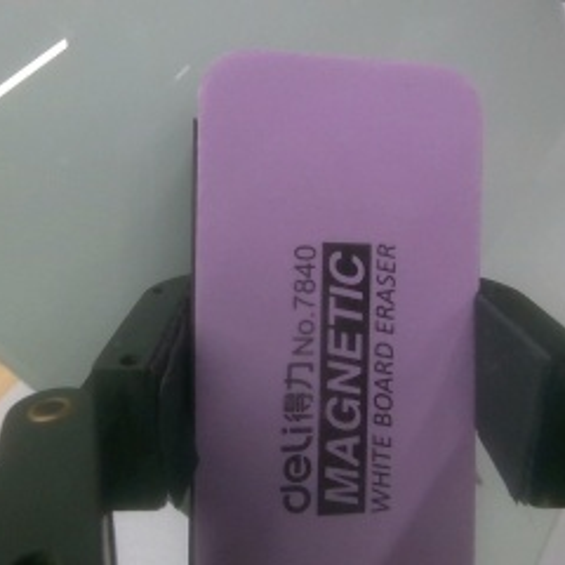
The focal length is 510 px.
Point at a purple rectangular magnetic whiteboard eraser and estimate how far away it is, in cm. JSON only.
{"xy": [342, 137], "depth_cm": 8.5}
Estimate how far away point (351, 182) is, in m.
0.086
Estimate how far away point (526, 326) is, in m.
0.078
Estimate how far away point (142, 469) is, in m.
0.071
